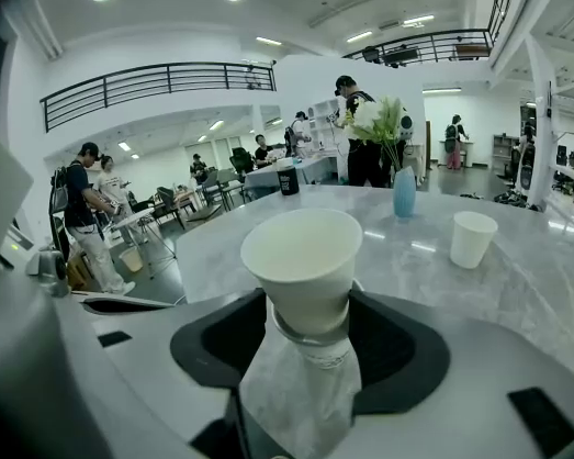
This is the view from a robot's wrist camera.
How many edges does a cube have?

Twelve edges

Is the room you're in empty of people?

No, there are several people in the room.

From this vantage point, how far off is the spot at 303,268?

Around 0.08 metres.

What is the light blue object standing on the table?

A vase holding flowers

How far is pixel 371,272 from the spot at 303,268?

Around 0.21 metres.

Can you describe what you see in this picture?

A gripper with black fingers is at a white paper cup over a pale marbled table, in a large white room with people working and railed balconies above.

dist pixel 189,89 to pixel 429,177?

Around 5.76 metres.

